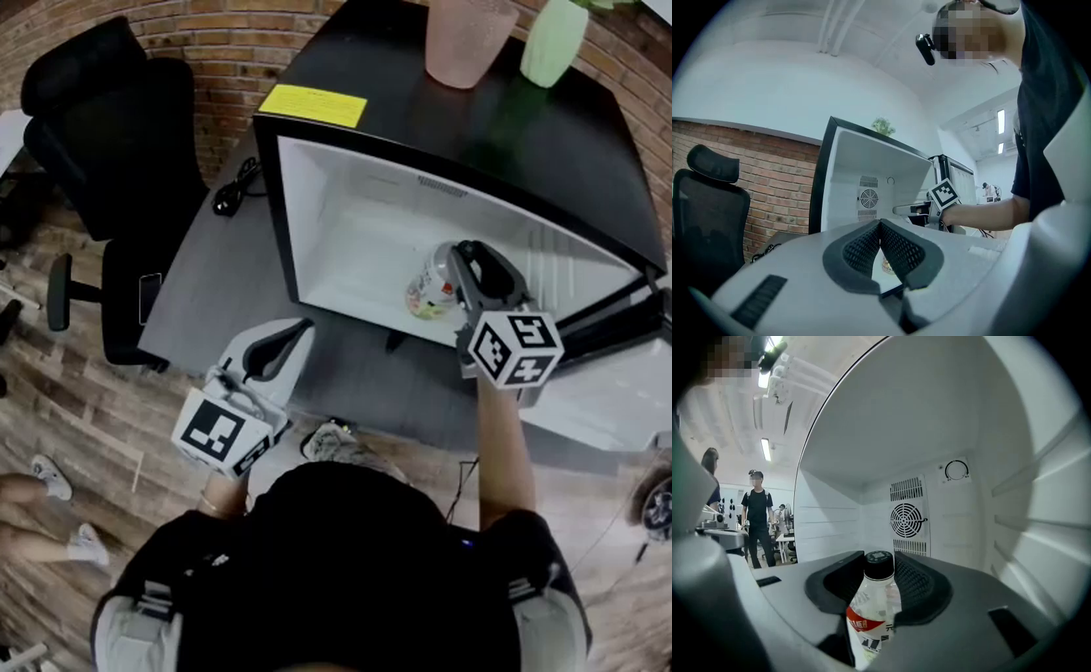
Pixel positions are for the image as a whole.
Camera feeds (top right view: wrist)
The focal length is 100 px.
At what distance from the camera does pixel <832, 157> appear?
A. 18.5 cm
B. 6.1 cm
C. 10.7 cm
A
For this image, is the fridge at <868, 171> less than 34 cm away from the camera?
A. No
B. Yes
A
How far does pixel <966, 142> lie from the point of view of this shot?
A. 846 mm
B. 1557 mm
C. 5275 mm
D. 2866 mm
D
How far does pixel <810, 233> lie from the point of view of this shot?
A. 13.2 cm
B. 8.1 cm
A
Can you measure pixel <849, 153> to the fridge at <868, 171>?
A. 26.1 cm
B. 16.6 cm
B
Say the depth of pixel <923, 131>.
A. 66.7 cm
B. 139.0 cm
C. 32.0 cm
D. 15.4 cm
B
